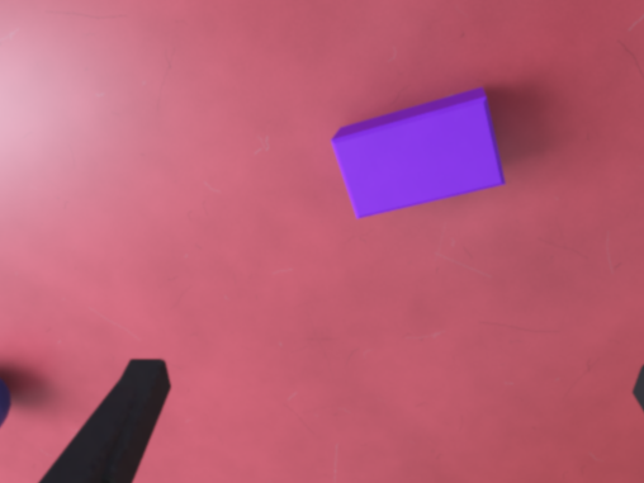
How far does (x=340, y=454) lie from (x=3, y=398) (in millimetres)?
186

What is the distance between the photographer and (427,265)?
0.22 m

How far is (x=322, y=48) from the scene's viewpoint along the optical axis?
0.629 feet

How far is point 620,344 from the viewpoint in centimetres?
22.0

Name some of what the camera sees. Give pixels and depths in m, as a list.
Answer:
- block [420, 154]: 0.180 m

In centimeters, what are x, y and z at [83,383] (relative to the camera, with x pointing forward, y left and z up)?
(29.9, 13.3, -7.8)

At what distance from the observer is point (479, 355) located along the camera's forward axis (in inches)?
9.34

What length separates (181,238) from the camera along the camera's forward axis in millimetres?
243

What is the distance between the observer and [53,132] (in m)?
0.23

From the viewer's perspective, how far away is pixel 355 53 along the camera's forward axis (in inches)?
7.48

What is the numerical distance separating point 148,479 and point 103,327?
0.360ft

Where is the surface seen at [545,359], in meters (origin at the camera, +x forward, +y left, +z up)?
(0.231, -0.101, -0.053)

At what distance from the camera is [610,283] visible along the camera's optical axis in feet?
0.69
